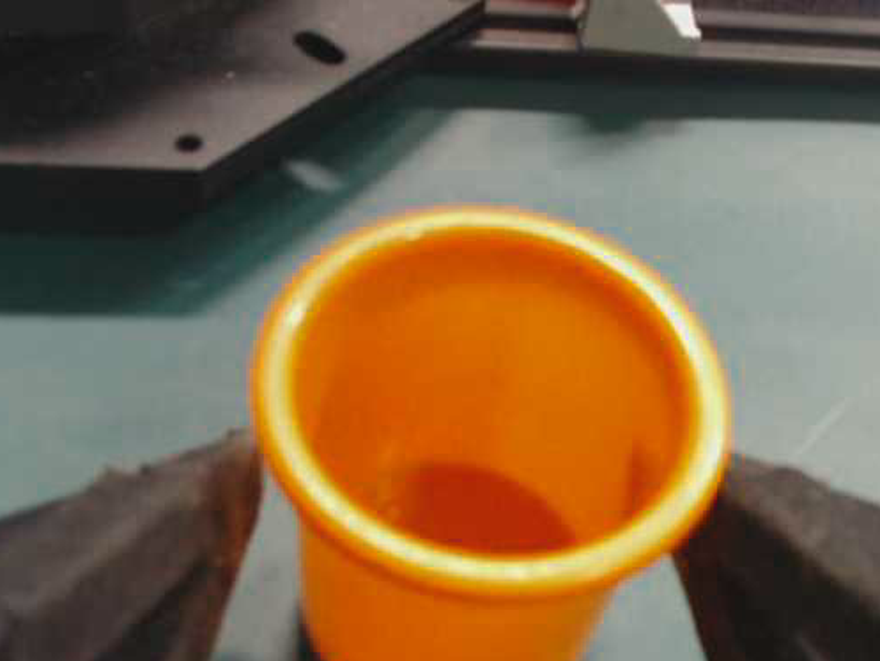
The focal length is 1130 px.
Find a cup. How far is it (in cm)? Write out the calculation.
Pixel: (487, 459)
Endpoints: (308, 623), (619, 251)
Size in pixels = sqrt((619 - 308)**2 + (623 - 251)**2) = 485 px
Real size ~ 7.0 cm
Distance = focal length * real size / size in pixels = 1130 * 7.0 / 485 = 16.3 cm
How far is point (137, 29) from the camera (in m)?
0.224
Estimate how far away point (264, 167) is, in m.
0.242
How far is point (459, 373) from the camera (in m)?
0.169
